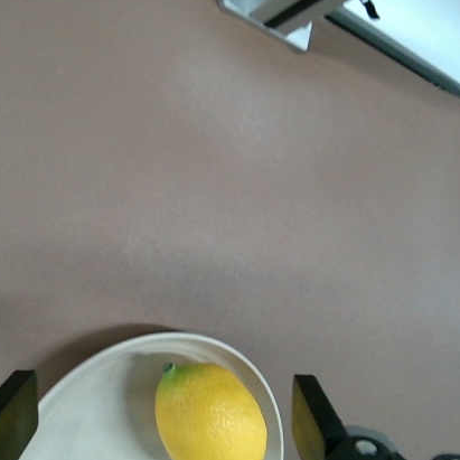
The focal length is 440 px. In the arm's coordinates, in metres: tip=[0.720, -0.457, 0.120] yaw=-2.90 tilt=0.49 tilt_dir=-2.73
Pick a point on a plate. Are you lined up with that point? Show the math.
Plate: at (88, 428)
Spot straight below the gripper: (87, 329)
Offset right in the image ≈ -0.001 m
Offset up in the image ≈ -0.060 m
Image right, in the arm's axes = (cos(yaw), sin(yaw)) = (cos(-2.90), sin(-2.90)) = (-0.971, -0.239)
Image up, in the arm's axes = (-sin(yaw), cos(yaw)) = (0.239, -0.971)
Move = offset right × image right + offset up × image up = -0.001 × (-0.971, -0.239) + (-0.060) × (0.239, -0.971) = (-0.013, 0.058) m
Target = tip + move = (0.720, -0.457) + (-0.013, 0.058) = (0.707, -0.399) m
Distance to move = √((-0.013)² + 0.058²) = 0.059 m
Lined up (within 0.02 m)? 0.059 ≥ 0.02, so no
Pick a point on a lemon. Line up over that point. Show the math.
Lemon: at (212, 425)
Spot straight below the gripper: (87, 329)
Offset right in the image ≈ 0.052 m
Offset up in the image ≈ -0.047 m
Image right, in the arm's axes = (cos(yaw), sin(yaw)) = (cos(-2.90), sin(-2.90)) = (-0.971, -0.239)
Image up, in the arm's axes = (-sin(yaw), cos(yaw)) = (0.239, -0.971)
Move = offset right × image right + offset up × image up = 0.052 × (-0.971, -0.239) + (-0.047) × (0.239, -0.971) = (-0.062, 0.033) m
Target = tip + move = (0.720, -0.457) + (-0.062, 0.033) = (0.658, -0.424) m
Distance to move = √((-0.062)² + 0.033²) = 0.070 m
Lined up already (within 0.02 m)? 0.070 ≥ 0.02, so no
